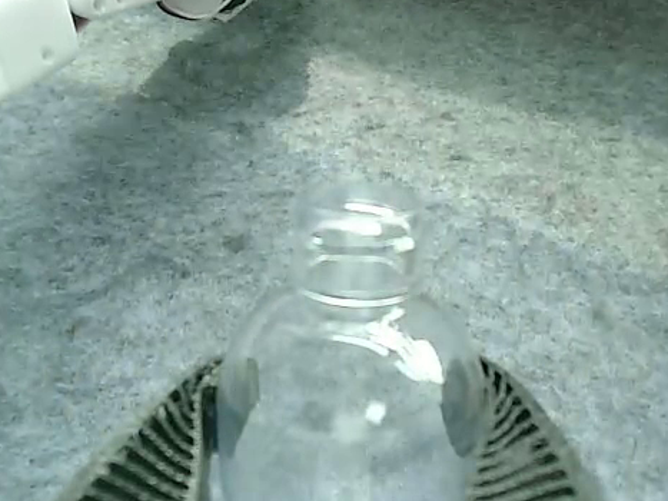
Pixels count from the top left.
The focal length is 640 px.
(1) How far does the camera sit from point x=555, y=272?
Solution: roughly 238 millimeters
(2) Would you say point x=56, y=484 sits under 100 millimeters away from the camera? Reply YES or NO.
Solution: NO
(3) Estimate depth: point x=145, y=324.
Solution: roughly 223 millimeters
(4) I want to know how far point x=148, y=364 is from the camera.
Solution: roughly 213 millimeters
